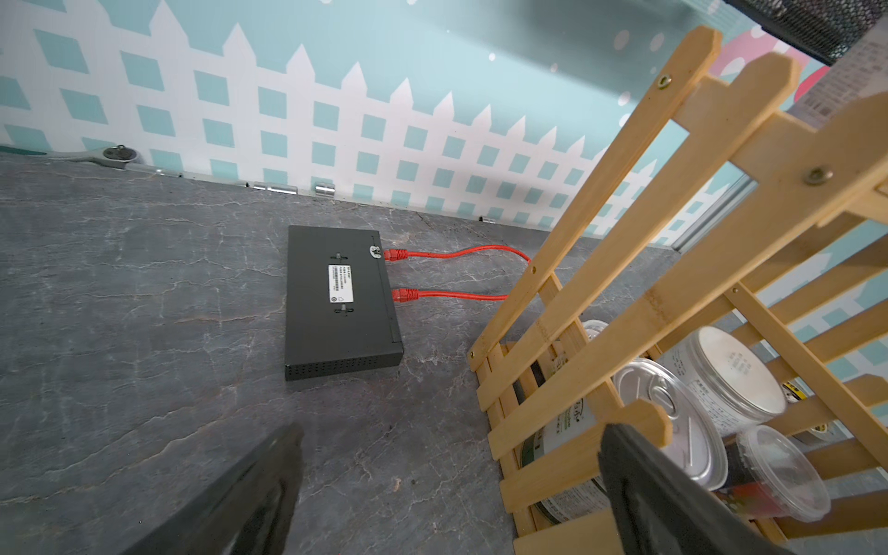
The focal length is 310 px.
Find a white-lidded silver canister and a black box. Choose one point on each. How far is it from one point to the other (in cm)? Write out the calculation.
White-lidded silver canister: at (695, 449), depth ≈ 18.4 cm
Black box: at (343, 334), depth ≈ 27.7 cm
Offset across the image ≈ 24.5 cm
Depth offset = 27.7 − 18.4 = 9.3 cm
Distance = √(offset across the image² + depth offset²) = √(24.5² + 9.3²) = 26.2 cm
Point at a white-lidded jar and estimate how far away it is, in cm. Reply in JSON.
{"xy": [732, 382], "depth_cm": 26.2}
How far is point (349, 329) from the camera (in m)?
0.283
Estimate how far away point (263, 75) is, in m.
0.348
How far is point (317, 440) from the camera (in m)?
0.241
